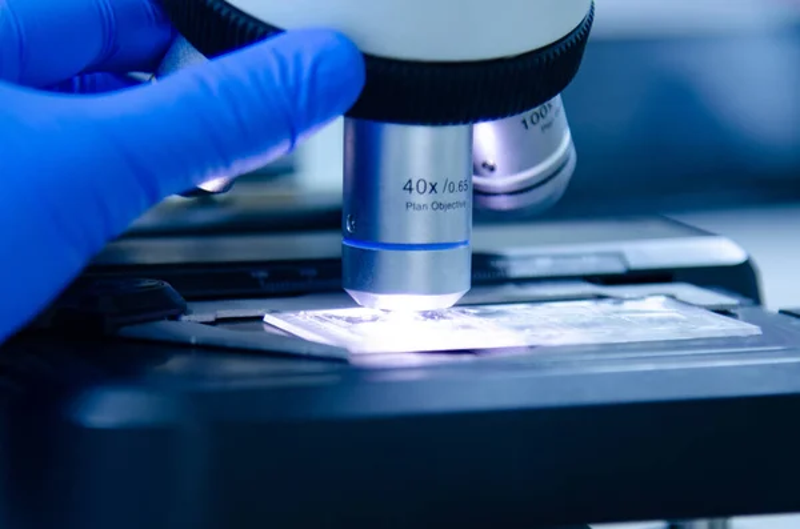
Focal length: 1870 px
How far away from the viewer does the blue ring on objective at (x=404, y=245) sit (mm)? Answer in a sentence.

That's 341 millimeters.

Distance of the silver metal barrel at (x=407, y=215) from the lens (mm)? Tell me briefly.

About 340 millimeters.

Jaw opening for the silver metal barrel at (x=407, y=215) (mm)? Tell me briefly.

Just about 23 millimeters.

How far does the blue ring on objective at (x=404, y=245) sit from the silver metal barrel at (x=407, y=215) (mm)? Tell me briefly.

About 6 millimeters, straight-line.

